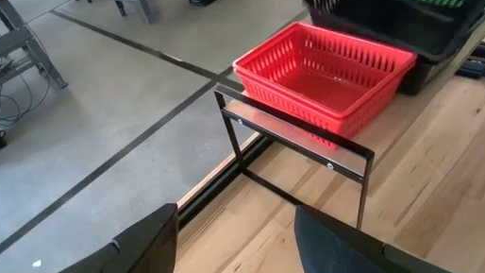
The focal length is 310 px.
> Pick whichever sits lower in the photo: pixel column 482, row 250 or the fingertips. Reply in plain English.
Pixel column 482, row 250 is lower in the photo.
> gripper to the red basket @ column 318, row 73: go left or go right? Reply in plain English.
I'm going with right.
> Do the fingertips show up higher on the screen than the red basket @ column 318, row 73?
No.
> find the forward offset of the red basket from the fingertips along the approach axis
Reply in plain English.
Approx. 34.2 centimetres.
